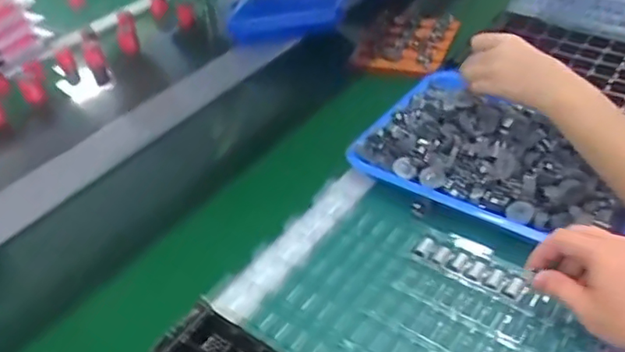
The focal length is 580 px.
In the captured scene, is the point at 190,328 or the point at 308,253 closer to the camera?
the point at 190,328

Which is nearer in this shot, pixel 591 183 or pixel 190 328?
pixel 190 328

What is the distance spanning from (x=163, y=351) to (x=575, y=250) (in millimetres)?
378

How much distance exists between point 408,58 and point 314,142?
54.6 centimetres

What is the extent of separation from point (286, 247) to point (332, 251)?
51 millimetres

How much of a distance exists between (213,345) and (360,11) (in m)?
0.81

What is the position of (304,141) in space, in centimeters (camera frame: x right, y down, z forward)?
(-2.1, -8.8, 149.9)

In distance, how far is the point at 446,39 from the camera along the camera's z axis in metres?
1.03

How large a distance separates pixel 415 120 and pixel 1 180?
1069mm

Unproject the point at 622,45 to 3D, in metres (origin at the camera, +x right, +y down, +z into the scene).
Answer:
(0.498, -0.209, 0.953)

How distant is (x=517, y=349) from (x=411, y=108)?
0.34m

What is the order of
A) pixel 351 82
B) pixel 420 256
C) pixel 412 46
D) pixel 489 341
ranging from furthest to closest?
1. pixel 351 82
2. pixel 412 46
3. pixel 420 256
4. pixel 489 341

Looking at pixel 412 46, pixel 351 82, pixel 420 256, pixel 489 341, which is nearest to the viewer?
pixel 489 341

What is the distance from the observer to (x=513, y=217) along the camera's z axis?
63.3 centimetres

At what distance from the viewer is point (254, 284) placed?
0.59 m

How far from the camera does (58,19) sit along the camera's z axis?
134.1 centimetres

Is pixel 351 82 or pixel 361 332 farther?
pixel 351 82

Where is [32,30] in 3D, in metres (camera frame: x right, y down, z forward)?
(-0.539, -0.280, 1.113)

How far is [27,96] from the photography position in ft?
3.29

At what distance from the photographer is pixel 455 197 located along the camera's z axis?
65.7cm

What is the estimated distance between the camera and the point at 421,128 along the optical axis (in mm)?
708

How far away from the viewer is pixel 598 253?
500mm

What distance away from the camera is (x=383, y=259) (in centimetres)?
62.7
